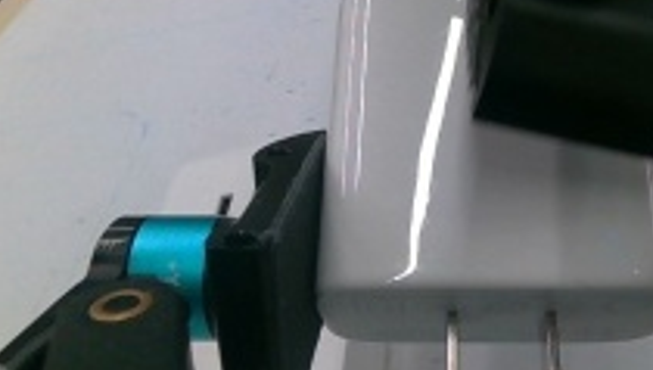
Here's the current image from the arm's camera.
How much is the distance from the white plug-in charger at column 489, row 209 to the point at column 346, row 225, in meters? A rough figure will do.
Approximately 0.02 m.
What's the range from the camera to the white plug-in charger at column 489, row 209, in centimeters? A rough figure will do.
Estimated at 9 cm.
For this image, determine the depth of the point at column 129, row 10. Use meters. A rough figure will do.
It's roughly 0.48 m from the lens.
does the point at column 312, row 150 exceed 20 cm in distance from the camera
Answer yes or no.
no
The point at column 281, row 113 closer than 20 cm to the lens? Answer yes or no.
no
